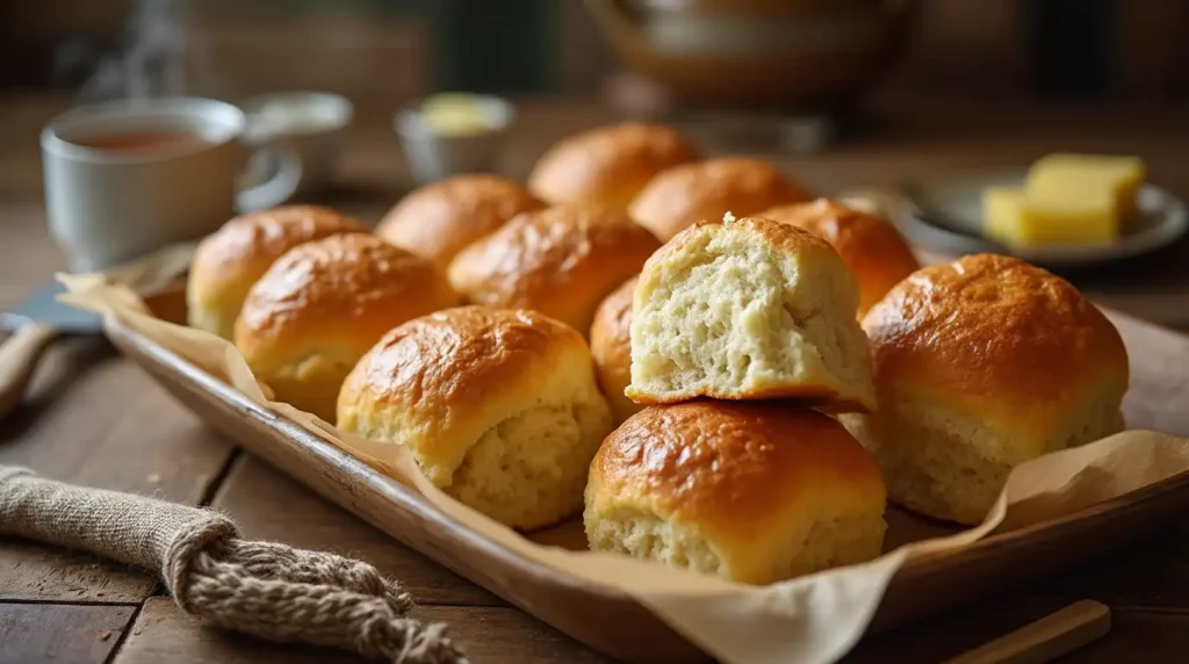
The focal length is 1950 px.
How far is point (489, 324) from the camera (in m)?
0.568
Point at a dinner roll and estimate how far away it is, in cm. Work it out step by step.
Position in the image: (735, 491)
Edges: (588, 483), (883, 500)
Size in the image = sqrt((883 - 588)^2 + (500 - 483)^2) = 295 px
Actual size ≈ 7.8 cm
Distance = focal length * actual size / size in the image = 1950 * 7.8 / 295 = 51.6 cm
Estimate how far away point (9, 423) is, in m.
0.646
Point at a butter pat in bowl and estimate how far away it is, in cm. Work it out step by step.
Position in the image: (1066, 202)
Edges: (984, 219), (1143, 183)
Size in the image = sqrt((1143 - 984)^2 + (219 - 183)^2) = 163 px
Actual size ≈ 6.4 cm
Distance = focal length * actual size / size in the image = 1950 * 6.4 / 163 = 76.6 cm
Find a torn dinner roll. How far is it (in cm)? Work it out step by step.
Position in the image: (748, 319)
Edges: (634, 308), (862, 332)
Size in the image = sqrt((862 - 634)^2 + (332 - 308)^2) = 229 px
Actual size ≈ 6.4 cm
Distance = focal length * actual size / size in the image = 1950 * 6.4 / 229 = 54.5 cm
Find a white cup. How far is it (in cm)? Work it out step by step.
Position in the image: (151, 179)
Edges: (47, 195), (294, 154)
Size in the image = sqrt((294 - 47)^2 + (195 - 154)^2) = 250 px
Actual size ≈ 9.8 cm
Distance = focal length * actual size / size in the image = 1950 * 9.8 / 250 = 76.4 cm
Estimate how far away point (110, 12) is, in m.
1.117
